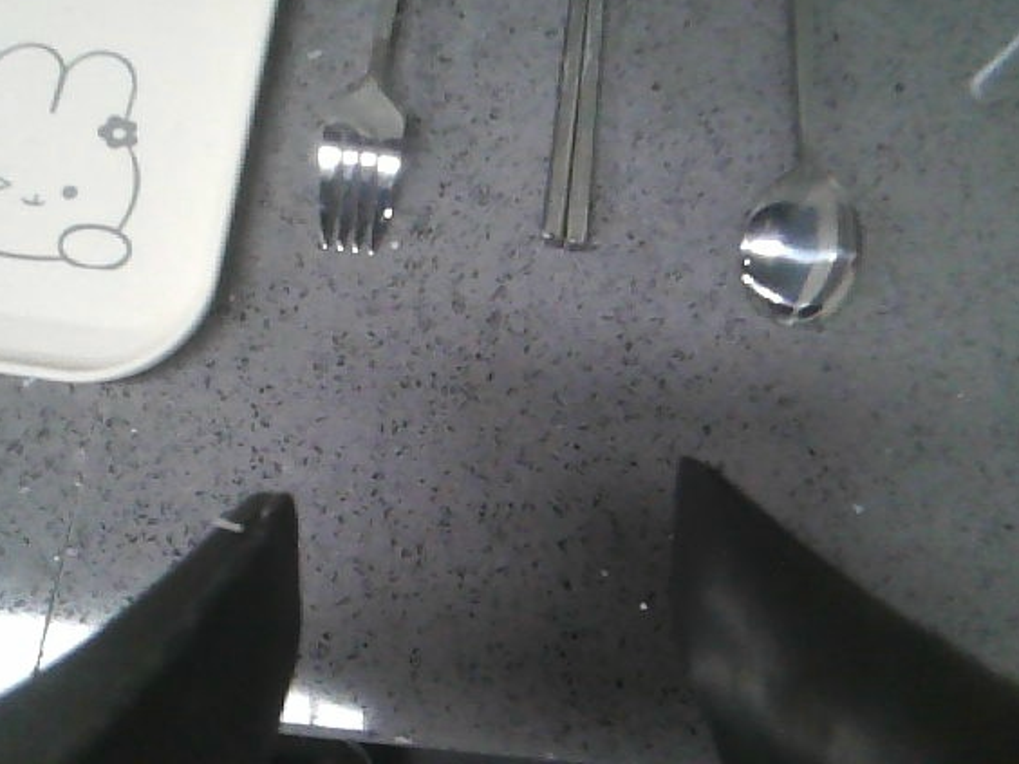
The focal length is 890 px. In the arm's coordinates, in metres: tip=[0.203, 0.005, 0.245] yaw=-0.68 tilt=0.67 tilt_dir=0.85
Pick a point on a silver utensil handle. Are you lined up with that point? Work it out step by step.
Silver utensil handle: at (382, 46)
Where the gripper would land, going straight down: (478, 577)
Gap right in the picture ≈ -0.029 m
Gap up in the picture ≈ 0.164 m
Picture right, in the arm's axes = (cos(yaw), sin(yaw)) = (cos(-0.68), sin(-0.68)) = (0.778, -0.629)
Picture up, in the arm's axes = (-sin(yaw), cos(yaw)) = (0.629, 0.778)
Move = gap right * picture right + gap up * picture up = -0.029 * (0.778, -0.629) + 0.164 * (0.629, 0.778) = (0.081, 0.146) m
New position = tip + move = (0.203, 0.005) + (0.081, 0.146) = (0.284, 0.151) m
Length of the move = sqrt(0.081^2 + 0.146^2) = 0.167 m
Lined up (within 0.02 m)? 0.167 >= 0.02, so no
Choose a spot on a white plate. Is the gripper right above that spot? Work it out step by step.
White plate: at (89, 31)
Where the gripper would land, going straight down: (478, 577)
Gap right in the picture ≈ -0.122 m
Gap up in the picture ≈ 0.168 m
Picture right, in the arm's axes = (cos(yaw), sin(yaw)) = (cos(-0.68), sin(-0.68)) = (0.778, -0.629)
Picture up, in the arm's axes = (-sin(yaw), cos(yaw)) = (0.629, 0.778)
Move = gap right * picture right + gap up * picture up = -0.122 * (0.778, -0.629) + 0.168 * (0.629, 0.778) = (0.011, 0.207) m
New position = tip + move = (0.203, 0.005) + (0.011, 0.207) = (0.214, 0.212) m
Length of the move = sqrt(0.011^2 + 0.207^2) = 0.207 m
Lined up (within 0.02 m)? 0.207 >= 0.02, so no
